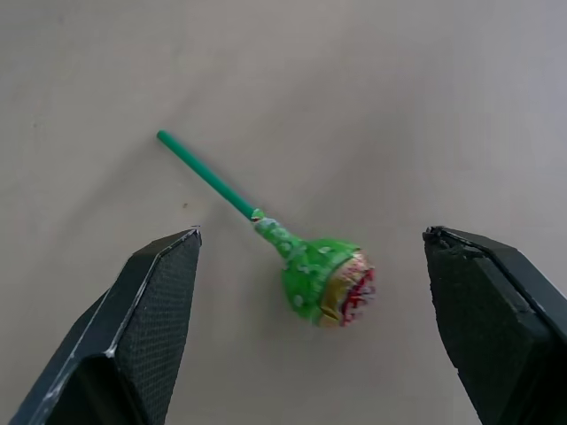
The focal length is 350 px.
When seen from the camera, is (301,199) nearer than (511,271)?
No

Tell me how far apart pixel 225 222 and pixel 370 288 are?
0.054 metres

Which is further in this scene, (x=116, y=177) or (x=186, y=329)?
(x=116, y=177)

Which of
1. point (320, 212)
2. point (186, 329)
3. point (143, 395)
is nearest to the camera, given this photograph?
point (143, 395)

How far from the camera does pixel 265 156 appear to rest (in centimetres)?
13.0

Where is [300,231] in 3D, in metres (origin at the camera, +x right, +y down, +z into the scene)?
(0.007, 0.007, 0.120)

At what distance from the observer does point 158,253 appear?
0.242 ft

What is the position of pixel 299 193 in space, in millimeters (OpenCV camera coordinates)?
(7, -7, 124)

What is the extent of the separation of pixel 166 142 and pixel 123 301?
0.084 meters

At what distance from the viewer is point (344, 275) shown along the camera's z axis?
0.325ft

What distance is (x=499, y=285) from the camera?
0.066 metres

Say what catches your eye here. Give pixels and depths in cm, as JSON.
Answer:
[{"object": "green lollipop", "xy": [324, 282], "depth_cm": 10.0}]

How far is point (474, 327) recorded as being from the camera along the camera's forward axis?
7.1 cm

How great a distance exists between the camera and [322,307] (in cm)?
10.0

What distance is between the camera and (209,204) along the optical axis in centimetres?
12.7

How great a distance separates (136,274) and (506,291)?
0.231ft

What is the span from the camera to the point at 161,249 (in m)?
0.076
